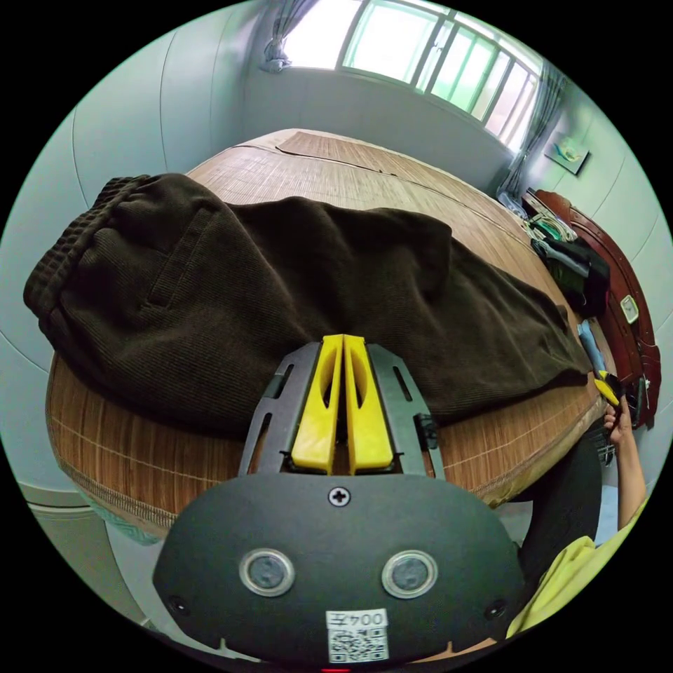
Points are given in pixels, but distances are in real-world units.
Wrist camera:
Euclidean point (333, 172)–point (197, 300): 22 in.
point (198, 472) camera depth: 5 in.
point (398, 281) camera depth: 9 in.
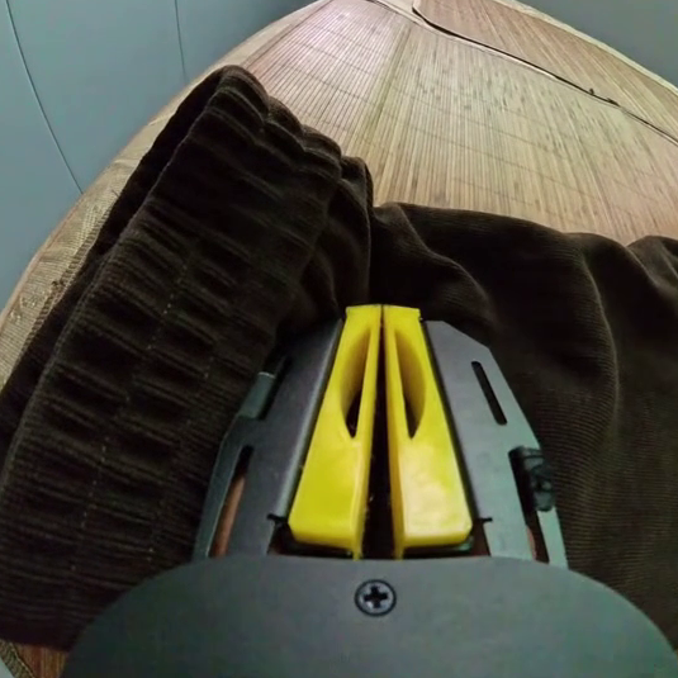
Euclidean point (275, 33)–point (364, 24): 6 in.
point (275, 33) camera depth: 14 in.
point (466, 198) camera depth: 11 in.
